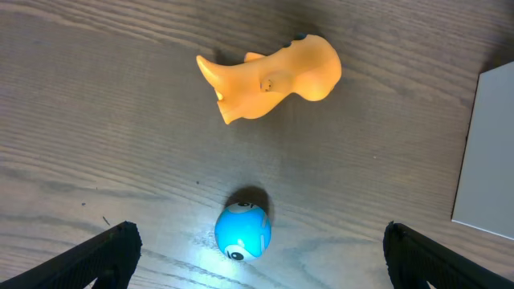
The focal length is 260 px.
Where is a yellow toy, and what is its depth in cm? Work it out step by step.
Pixel: (252, 84)
Opposite edges: (214, 89), (340, 63)
Apparent size = sqrt((340 - 214)^2 + (89 - 63)^2) = 129 px
Actual size: about 13.1 cm
Distance from the camera = focal length * actual size / apparent size = 260 * 13.1 / 129 = 26.4 cm
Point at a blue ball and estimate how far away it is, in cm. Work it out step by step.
Pixel: (243, 225)
Opposite edges: (242, 202), (242, 260)
Apparent size = 260 - 202 = 58 px
Actual size: about 5.5 cm
Distance from the camera = focal length * actual size / apparent size = 260 * 5.5 / 58 = 24.7 cm
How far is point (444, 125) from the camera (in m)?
0.32
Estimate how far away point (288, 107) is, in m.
0.32
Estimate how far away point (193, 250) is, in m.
0.30
